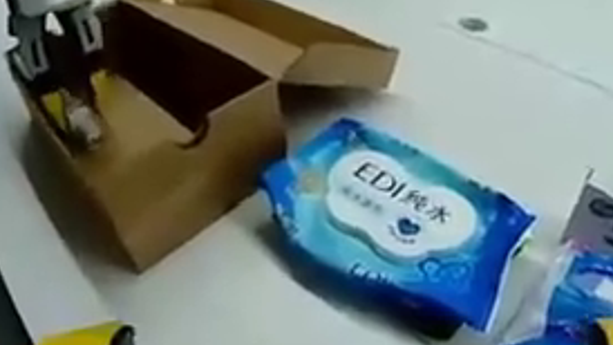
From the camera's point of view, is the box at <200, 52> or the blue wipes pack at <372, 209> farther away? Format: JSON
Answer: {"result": "box"}
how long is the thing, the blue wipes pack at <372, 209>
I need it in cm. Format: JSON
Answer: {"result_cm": 17.2}
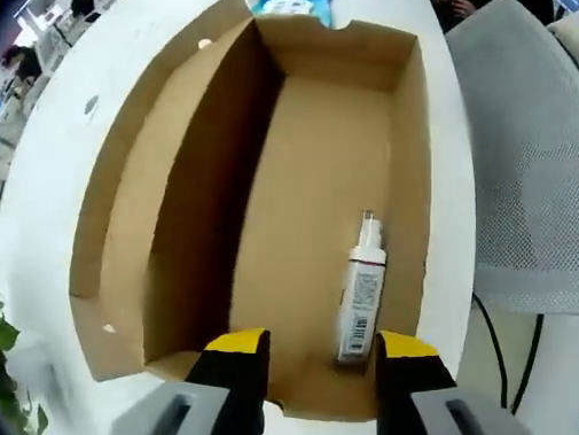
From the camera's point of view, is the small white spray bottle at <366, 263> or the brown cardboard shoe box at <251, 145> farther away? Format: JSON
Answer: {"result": "brown cardboard shoe box"}
